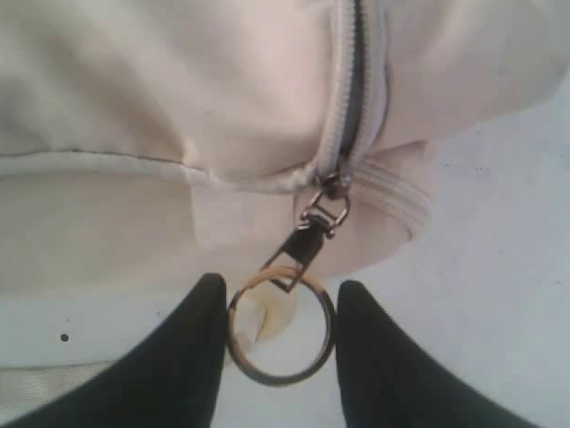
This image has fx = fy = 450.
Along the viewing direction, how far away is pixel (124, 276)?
251 mm
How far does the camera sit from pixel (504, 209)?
263 mm
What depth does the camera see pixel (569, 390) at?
280 mm
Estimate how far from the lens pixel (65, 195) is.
240 mm
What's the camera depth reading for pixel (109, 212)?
243 mm
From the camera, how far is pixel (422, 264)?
265 mm
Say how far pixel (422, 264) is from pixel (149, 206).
157 mm
